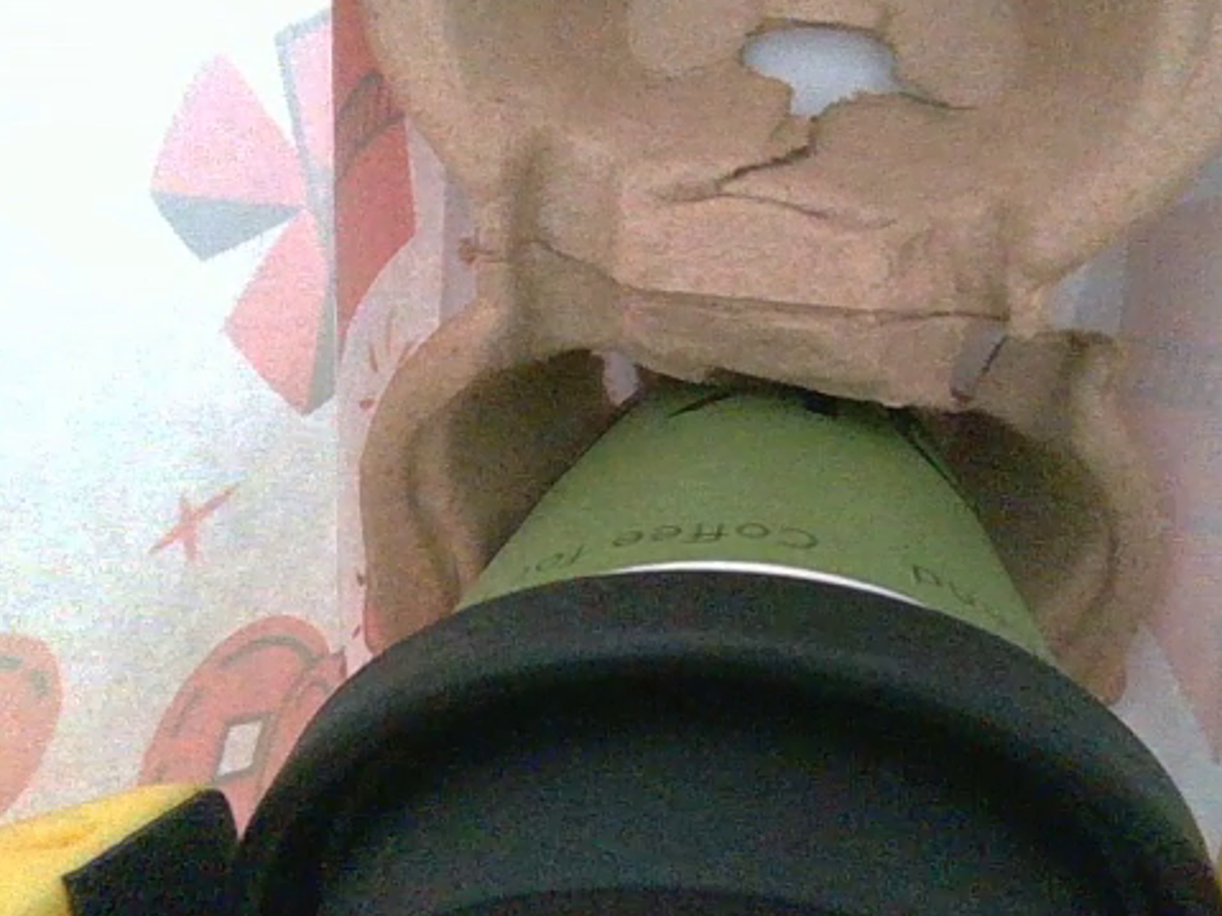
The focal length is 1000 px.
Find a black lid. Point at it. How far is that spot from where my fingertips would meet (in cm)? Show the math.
Where the fingertips would meet: at (722, 832), depth ≈ 9.3 cm
Black lid: at (684, 815), depth ≈ 6.6 cm
Forward = object depth - fingertip depth = 6.6 - 9.3 = -2.7 cm
Right of the fingertips ≈ -0.3 cm
Down from the fingertips ≈ -1.1 cm
Distance = √(forward² + right² + down²) = √((-2.7)² + (-0.3)² + (-1.1)²) = 2.9 cm
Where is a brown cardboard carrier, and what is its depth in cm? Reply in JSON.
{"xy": [871, 248], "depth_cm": 12.1}
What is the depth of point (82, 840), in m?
0.078
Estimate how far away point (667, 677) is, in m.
0.072
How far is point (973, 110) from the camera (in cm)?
15.3
